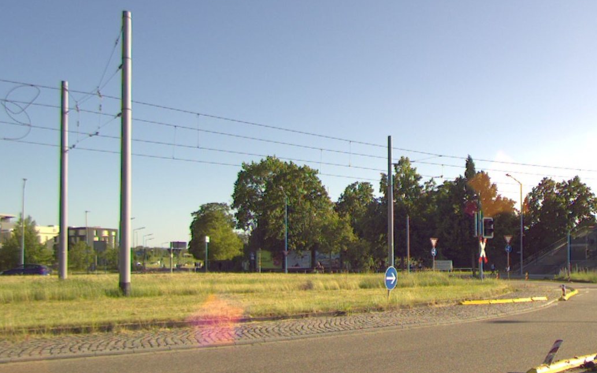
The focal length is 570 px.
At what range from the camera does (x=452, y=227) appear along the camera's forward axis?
57.8m

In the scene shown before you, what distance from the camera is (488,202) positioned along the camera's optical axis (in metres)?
58.1

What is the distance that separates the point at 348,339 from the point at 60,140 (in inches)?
832

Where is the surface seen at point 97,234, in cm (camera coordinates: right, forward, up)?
(-2455, 7529, -600)

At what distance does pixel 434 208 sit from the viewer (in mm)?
62887

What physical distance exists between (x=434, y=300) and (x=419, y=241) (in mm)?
48459

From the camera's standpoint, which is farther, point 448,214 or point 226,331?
point 448,214

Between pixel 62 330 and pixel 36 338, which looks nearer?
pixel 36 338

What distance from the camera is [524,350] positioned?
7.88m

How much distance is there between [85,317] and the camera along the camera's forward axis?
34.4ft

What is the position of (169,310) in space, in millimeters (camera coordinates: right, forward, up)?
(-2436, 11242, -2306)

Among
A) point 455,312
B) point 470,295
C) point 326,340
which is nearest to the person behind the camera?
point 326,340

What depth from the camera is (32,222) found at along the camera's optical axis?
2965 inches

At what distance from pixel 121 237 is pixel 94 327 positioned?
8.61m

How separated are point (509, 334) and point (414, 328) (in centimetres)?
173

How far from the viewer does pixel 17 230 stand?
7480 cm

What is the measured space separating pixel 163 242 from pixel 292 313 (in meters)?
56.1

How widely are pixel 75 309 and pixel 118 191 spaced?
7083 millimetres

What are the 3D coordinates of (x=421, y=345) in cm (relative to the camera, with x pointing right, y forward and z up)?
(187, 838, -233)

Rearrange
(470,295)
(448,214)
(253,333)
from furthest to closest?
(448,214) > (470,295) > (253,333)

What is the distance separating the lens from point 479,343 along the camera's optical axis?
8.45 m

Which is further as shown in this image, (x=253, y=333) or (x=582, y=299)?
(x=582, y=299)

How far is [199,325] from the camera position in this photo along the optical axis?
10357 mm
